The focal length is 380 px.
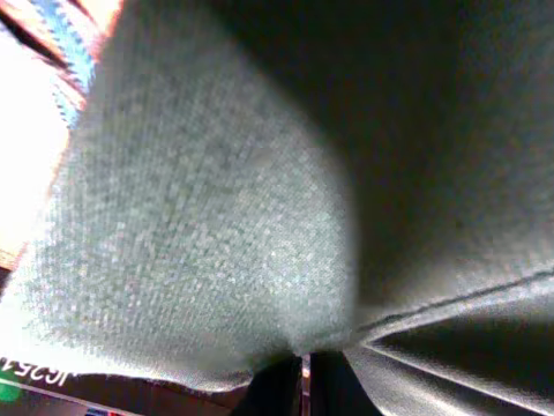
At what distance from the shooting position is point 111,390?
12.3 centimetres

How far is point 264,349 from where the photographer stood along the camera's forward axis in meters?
0.08

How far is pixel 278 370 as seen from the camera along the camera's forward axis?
6.9cm

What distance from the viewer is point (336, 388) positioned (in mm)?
62

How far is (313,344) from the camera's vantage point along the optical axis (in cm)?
7.9

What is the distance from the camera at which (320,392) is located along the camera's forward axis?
6.2 centimetres

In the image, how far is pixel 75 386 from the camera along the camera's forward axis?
12.0 centimetres

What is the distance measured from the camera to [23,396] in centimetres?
11.5
